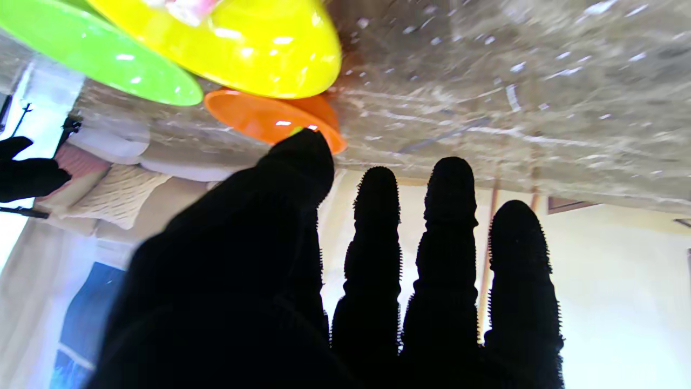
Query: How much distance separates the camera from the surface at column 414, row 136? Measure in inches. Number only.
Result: 14.7
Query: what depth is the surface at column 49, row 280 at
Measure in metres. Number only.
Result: 0.747
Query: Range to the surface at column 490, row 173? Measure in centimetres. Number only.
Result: 44.5
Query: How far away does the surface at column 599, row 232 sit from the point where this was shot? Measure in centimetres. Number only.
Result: 44.9
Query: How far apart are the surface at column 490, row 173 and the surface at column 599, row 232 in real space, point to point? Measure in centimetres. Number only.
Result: 19.3
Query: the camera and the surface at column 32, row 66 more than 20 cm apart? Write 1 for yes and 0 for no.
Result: 1
